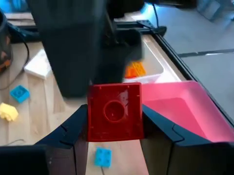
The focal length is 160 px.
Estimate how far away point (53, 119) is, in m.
0.38
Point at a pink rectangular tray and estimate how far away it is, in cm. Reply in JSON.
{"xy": [187, 107], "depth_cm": 45.9}
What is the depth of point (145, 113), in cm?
8.9
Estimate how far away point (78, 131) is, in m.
0.07
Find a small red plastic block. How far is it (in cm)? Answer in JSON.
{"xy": [115, 118], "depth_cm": 8.9}
